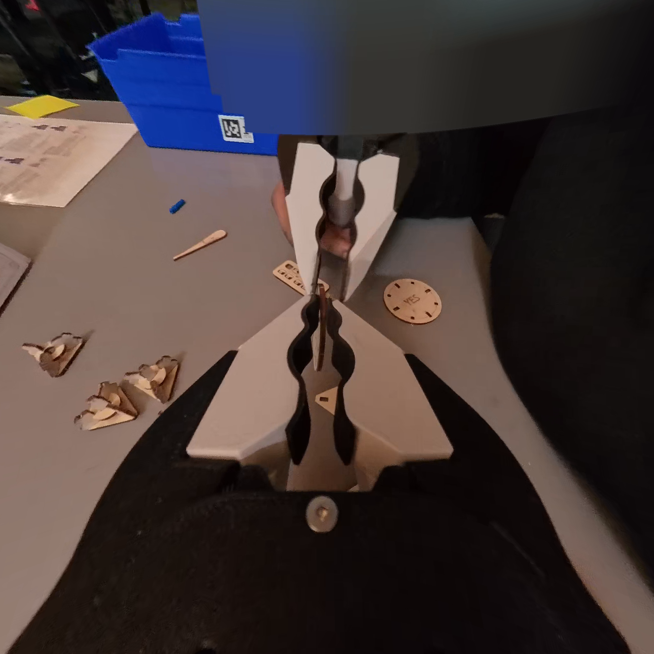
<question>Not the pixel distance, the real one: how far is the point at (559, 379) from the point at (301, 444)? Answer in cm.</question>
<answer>19.6 cm.</answer>
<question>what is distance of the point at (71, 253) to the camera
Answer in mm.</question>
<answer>265 mm.</answer>
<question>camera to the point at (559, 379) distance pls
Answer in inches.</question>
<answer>7.2 in.</answer>
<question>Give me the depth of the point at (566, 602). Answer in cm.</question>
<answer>4.3 cm.</answer>
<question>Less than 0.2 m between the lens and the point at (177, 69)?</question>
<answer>No.</answer>
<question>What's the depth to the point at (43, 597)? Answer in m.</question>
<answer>0.133 m.</answer>
